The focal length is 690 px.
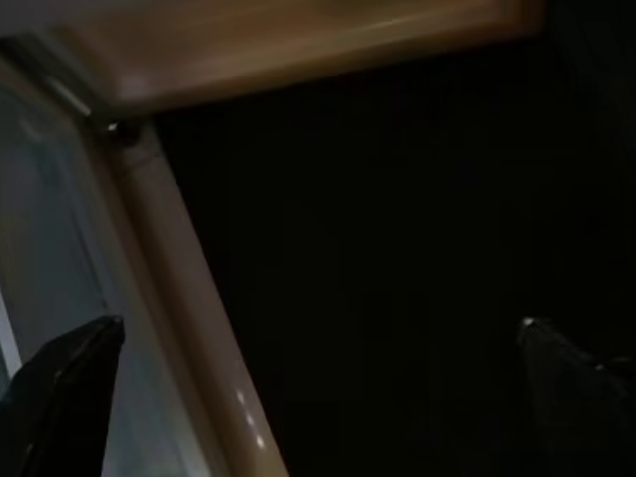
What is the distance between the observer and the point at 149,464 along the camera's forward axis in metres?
0.579

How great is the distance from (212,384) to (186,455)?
119 mm

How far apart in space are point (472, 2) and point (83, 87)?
0.412 metres

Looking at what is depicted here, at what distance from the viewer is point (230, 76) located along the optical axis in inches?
29.93

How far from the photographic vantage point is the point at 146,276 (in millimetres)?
738

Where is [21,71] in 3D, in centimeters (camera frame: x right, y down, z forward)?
(-28.7, -16.1, 65.9)

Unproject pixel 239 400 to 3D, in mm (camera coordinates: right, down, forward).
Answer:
(-84, 172, 727)

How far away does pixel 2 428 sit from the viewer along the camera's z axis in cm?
7.5

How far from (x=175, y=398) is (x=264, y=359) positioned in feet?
0.381

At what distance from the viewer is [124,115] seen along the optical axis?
30.93 inches

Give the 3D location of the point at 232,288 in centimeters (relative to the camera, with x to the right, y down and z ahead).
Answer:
(-9.3, 5.4, 74.6)

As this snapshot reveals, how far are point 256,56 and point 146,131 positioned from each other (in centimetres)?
16.3

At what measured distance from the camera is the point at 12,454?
0.233 ft

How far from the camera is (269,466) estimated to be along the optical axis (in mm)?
704

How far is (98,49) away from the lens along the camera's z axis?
0.714 m

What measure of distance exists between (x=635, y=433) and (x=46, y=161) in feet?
2.178

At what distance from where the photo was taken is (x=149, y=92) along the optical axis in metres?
0.775
